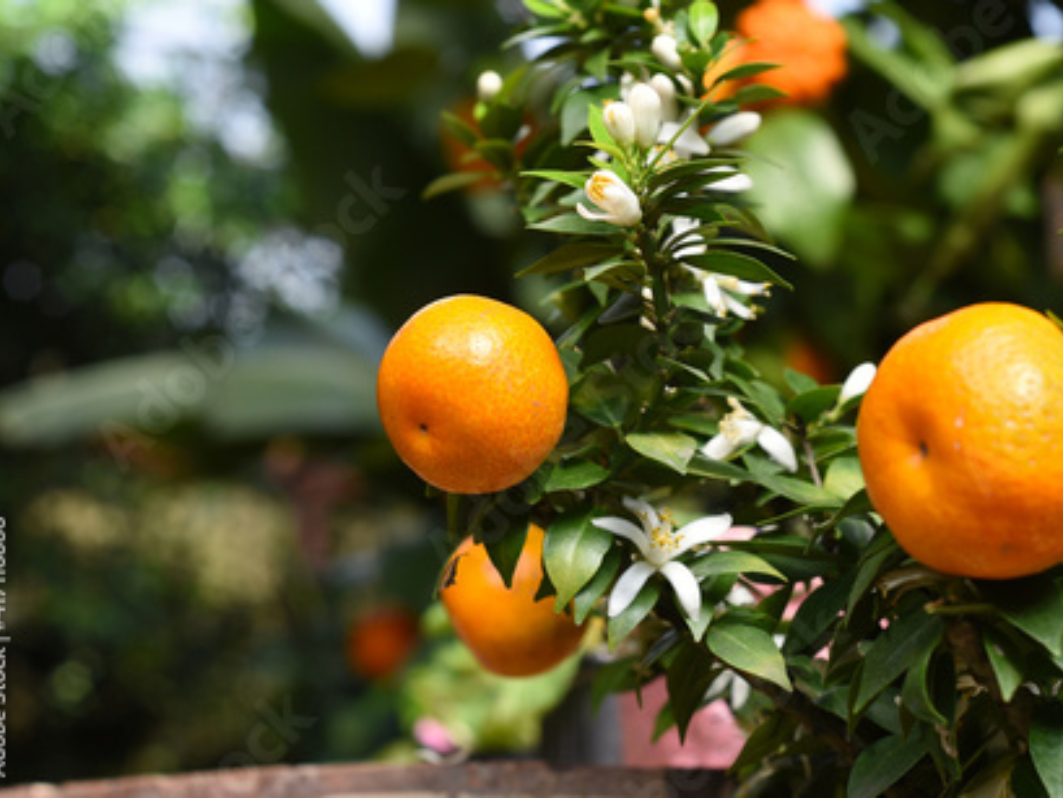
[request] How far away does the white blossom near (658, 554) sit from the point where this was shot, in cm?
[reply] Seen from the camera, the white blossom near (658, 554) lies at a depth of 38.4 centimeters.
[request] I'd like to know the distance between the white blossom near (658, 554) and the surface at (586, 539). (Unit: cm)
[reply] Measured point to point, the white blossom near (658, 554) and the surface at (586, 539) are 1.6 centimeters apart.
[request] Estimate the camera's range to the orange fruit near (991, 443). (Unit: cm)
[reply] The distance from the camera to the orange fruit near (991, 443) is 34.5 centimeters.
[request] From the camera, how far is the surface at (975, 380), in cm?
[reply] The distance between the lens and the surface at (975, 380) is 34.6 centimeters.
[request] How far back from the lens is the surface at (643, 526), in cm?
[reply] The range from the camera to the surface at (643, 526) is 38.8 centimeters.
